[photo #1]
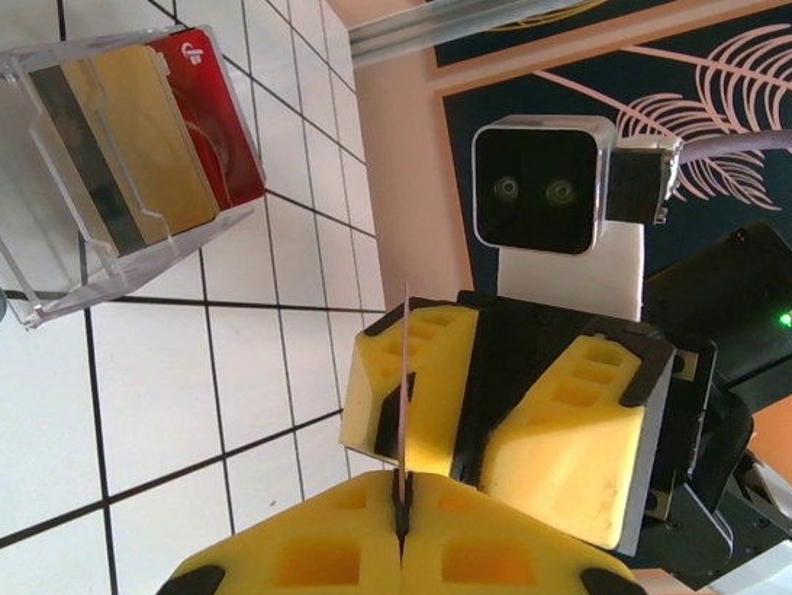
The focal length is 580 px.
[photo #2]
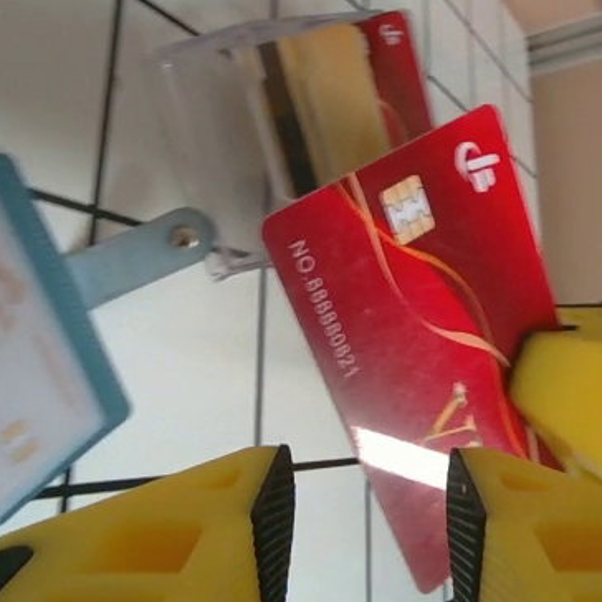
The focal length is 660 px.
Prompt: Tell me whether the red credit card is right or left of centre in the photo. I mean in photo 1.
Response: left

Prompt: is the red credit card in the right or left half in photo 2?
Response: right

